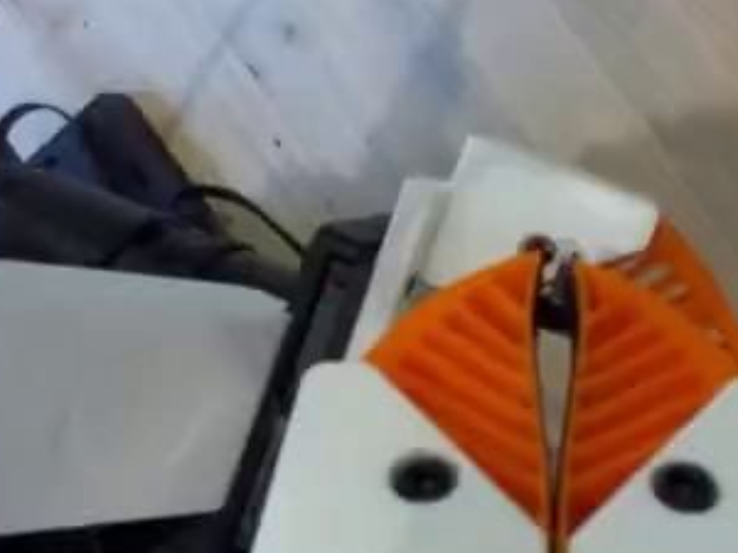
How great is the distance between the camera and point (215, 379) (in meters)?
0.23

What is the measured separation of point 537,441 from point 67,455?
11.8cm

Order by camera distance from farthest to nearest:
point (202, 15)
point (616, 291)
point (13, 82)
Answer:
point (13, 82), point (202, 15), point (616, 291)

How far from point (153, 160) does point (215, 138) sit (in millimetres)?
31

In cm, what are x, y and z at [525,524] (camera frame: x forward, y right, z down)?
(10.7, 1.9, 3.0)

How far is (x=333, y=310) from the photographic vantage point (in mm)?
231

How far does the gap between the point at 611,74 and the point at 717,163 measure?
2.39 inches

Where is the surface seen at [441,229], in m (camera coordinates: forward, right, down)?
(0.228, 0.018, -0.012)

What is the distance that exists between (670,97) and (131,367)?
26.1 centimetres

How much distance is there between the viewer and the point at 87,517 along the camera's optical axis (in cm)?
21.4

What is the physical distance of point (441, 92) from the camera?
41.1 cm

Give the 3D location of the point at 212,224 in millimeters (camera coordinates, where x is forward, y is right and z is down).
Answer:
(458, -74, -26)

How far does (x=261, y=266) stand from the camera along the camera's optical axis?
260 mm

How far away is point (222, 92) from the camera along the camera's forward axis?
1.484 feet

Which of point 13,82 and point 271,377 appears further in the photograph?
point 13,82

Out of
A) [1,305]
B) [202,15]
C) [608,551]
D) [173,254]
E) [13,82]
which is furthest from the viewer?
[13,82]

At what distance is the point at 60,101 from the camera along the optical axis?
48.7cm

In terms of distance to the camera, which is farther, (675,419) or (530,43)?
(530,43)

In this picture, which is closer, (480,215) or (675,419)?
(675,419)

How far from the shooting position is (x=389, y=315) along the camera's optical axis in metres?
0.23

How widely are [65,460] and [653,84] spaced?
27.9cm

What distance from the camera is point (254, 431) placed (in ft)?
0.78

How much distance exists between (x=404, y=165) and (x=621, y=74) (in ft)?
0.36
